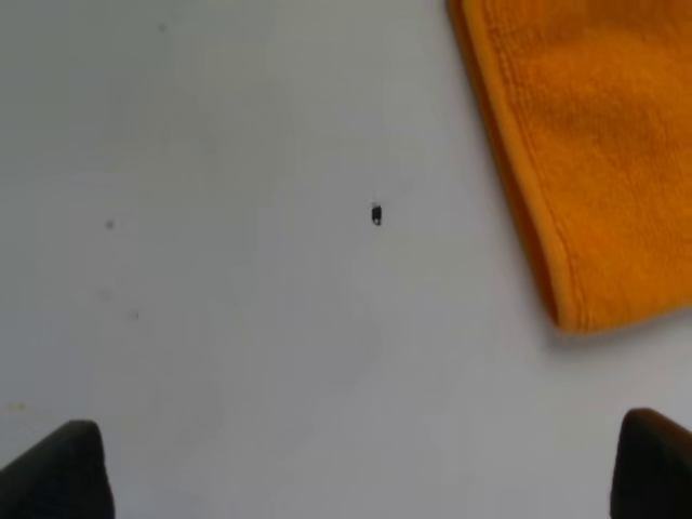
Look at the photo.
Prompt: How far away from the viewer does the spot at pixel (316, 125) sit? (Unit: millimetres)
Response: approximately 178 mm

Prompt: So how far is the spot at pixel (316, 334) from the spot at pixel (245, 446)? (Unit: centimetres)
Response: approximately 4.1 cm

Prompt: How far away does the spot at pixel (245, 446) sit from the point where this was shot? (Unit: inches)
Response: approximately 7.9 in

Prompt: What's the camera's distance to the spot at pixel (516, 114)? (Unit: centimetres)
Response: approximately 17.5 cm

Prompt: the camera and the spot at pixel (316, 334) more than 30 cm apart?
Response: no

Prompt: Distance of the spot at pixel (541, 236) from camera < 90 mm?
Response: no

